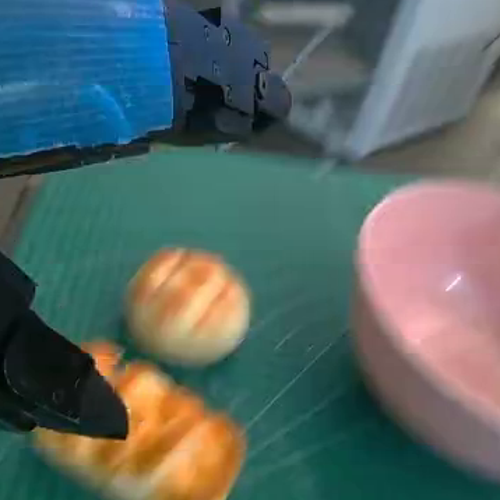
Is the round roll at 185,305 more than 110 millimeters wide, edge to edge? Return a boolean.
false

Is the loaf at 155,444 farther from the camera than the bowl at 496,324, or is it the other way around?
the bowl

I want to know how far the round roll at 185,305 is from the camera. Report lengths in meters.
0.320 meters

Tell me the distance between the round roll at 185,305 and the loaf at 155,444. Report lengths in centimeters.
8.8 centimeters

